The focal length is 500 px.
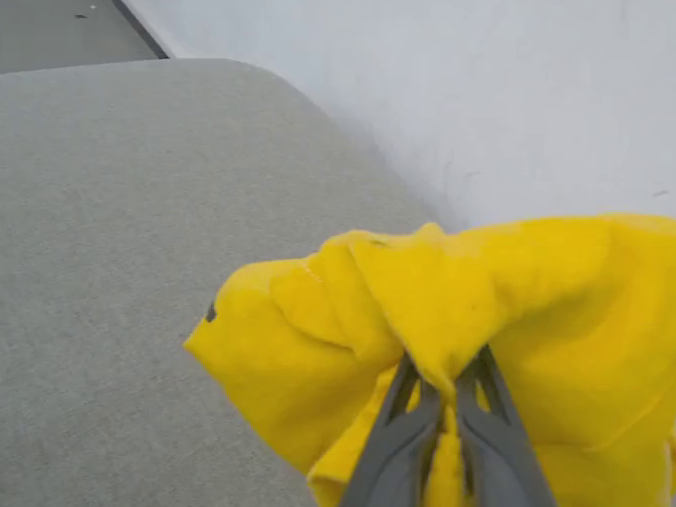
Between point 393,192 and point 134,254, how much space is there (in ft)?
0.790

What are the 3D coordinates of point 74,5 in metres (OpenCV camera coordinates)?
(-0.698, -0.669, 1.538)

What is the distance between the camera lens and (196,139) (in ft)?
1.628

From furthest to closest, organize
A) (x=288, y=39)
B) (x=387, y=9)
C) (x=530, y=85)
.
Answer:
(x=288, y=39), (x=387, y=9), (x=530, y=85)

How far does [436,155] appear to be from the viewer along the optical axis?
0.630 meters

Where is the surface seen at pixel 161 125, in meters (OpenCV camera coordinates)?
(-0.156, -0.114, 0.501)

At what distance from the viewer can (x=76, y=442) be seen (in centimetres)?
28.7

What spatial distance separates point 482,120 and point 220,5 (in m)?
0.652

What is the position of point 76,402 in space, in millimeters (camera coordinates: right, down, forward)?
(-141, 82, 302)

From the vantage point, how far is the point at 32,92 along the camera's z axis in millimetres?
513

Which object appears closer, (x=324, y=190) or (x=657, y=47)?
(x=657, y=47)

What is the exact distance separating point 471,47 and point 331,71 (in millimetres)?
280

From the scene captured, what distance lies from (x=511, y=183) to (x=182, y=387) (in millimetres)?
394

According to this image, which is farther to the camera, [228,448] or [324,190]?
[324,190]

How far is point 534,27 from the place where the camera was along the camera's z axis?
45.8 centimetres

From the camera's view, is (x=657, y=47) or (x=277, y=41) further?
(x=277, y=41)

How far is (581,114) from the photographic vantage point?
0.441 m

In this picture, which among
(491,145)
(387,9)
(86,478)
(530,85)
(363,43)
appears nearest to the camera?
(86,478)

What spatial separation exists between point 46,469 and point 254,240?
0.196 meters

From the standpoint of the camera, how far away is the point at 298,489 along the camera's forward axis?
0.276m

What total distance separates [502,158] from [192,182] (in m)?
0.316

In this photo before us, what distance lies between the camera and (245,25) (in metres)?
0.941

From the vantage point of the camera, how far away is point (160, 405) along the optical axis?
30.3 centimetres
